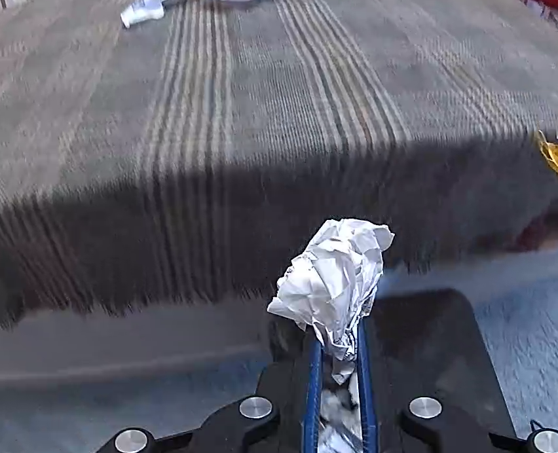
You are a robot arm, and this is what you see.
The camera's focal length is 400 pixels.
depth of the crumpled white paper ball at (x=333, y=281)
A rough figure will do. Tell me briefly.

Estimated at 119mm.

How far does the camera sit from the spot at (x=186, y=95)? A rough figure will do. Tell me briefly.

Depth: 288mm.

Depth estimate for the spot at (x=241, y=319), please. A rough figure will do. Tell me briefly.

I'd say 469mm.

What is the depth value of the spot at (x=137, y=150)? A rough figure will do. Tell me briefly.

Roughly 251mm from the viewpoint.

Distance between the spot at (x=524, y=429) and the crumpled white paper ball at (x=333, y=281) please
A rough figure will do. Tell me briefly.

Around 553mm.

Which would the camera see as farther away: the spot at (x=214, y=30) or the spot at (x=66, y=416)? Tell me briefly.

The spot at (x=66, y=416) is deeper.

